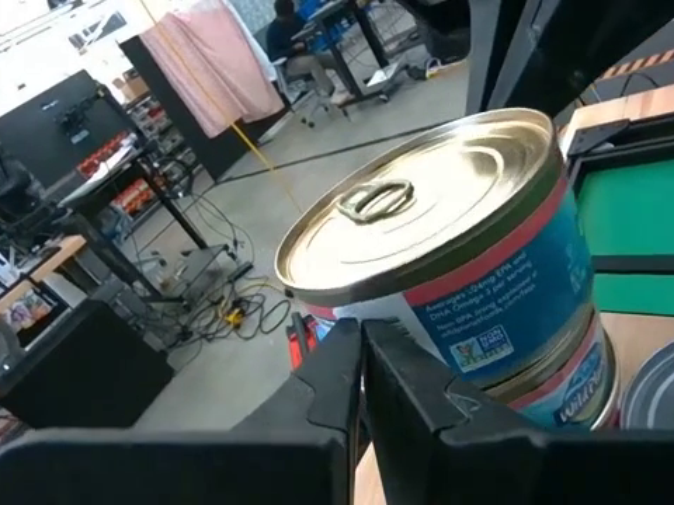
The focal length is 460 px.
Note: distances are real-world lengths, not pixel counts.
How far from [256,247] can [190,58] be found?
2.606m

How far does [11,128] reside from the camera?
243.0cm

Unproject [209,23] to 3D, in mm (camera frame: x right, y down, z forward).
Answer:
(-1305, -2352, 4607)

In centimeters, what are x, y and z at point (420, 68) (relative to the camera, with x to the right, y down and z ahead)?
(76.3, -169.7, 421.4)

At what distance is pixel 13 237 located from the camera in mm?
2476

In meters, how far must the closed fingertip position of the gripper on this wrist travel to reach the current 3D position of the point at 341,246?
0.026

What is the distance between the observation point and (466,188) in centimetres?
11.2

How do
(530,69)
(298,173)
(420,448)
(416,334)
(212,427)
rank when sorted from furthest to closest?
1. (298,173)
2. (212,427)
3. (530,69)
4. (416,334)
5. (420,448)

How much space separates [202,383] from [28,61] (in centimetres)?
362.1

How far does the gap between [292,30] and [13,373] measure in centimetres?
371.2

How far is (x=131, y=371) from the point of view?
2.239 metres

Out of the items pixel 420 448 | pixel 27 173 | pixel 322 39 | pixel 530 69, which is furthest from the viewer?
pixel 322 39

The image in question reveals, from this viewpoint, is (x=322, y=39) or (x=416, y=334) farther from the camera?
(x=322, y=39)

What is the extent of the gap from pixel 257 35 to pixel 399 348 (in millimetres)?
5256

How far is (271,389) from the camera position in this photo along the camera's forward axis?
1.927m

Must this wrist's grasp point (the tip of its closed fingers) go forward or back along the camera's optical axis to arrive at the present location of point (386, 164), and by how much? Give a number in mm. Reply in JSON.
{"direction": "forward", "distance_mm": 38}

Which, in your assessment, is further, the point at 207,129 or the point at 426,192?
the point at 207,129

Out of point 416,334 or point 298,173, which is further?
point 298,173

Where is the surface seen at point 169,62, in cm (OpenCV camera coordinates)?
(-168.2, -190.3, 448.2)

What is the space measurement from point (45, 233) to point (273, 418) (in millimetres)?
3008

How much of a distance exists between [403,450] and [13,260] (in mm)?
2971

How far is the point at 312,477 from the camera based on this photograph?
0.035 m

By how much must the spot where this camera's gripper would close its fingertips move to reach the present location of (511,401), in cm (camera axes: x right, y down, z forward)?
(3.9, 1.8, 0.8)

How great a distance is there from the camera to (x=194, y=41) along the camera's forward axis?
458.0cm

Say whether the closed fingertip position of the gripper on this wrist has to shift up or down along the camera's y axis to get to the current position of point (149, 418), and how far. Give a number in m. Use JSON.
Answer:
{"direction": "down", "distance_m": 0.814}

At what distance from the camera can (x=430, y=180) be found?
12.5 cm

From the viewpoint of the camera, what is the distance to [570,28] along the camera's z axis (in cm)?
14.5
